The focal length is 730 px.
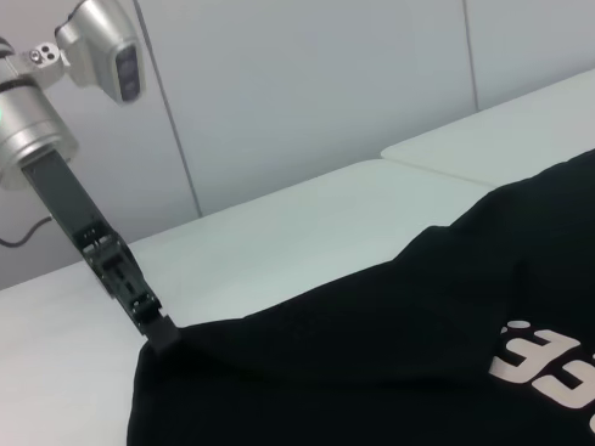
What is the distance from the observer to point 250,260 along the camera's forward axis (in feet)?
2.208

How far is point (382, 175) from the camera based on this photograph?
0.818 meters

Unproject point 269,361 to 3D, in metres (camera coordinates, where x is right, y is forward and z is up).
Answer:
(-0.018, 0.471, -0.089)

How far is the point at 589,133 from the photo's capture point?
0.779 meters

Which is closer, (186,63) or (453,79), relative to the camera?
(186,63)

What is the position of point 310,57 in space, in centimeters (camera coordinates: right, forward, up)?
(1.6, 89.0, 19.8)

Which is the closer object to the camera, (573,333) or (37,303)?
(573,333)

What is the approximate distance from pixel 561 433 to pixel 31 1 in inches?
26.22

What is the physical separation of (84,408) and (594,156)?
507 millimetres

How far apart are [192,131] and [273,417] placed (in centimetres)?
51.2

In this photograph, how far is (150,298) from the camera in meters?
0.495

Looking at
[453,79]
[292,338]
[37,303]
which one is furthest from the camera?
[453,79]

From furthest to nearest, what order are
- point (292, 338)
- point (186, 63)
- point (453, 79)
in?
point (453, 79) > point (186, 63) > point (292, 338)

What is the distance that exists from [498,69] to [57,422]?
0.740 metres

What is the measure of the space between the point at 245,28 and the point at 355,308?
454mm

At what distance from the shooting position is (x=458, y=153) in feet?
2.706

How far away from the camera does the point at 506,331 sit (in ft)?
1.458

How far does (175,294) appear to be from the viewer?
0.638 m

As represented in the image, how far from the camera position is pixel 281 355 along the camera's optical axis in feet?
1.555

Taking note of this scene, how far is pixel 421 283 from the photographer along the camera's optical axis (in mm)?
524

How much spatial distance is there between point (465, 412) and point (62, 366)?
321 mm

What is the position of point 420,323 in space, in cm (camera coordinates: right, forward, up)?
(8.0, 47.4, -6.6)

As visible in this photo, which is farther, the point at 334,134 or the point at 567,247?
the point at 334,134
